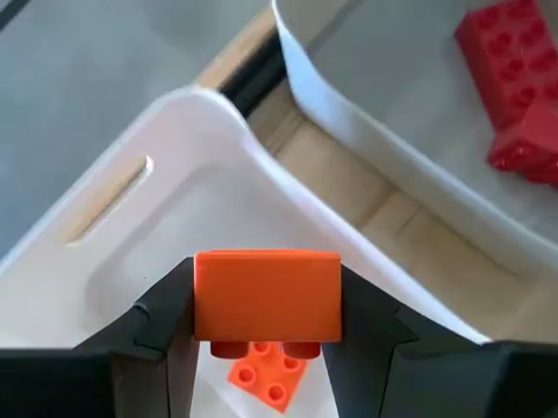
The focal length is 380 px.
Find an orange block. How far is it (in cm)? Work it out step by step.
Pixel: (269, 290)
Edge pixels: (194, 296), (341, 296)
Size in the image = 341 - 194 = 147 px
Real size ≈ 3.2 cm
Depth = focal length * real size / size in the image = 380 * 3.2 / 147 = 8.3 cm
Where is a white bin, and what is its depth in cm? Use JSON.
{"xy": [379, 77], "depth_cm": 21.9}
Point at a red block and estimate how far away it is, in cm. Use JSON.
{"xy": [503, 36], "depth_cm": 19.4}
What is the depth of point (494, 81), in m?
0.19
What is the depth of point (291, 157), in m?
0.22
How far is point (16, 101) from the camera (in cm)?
119.8
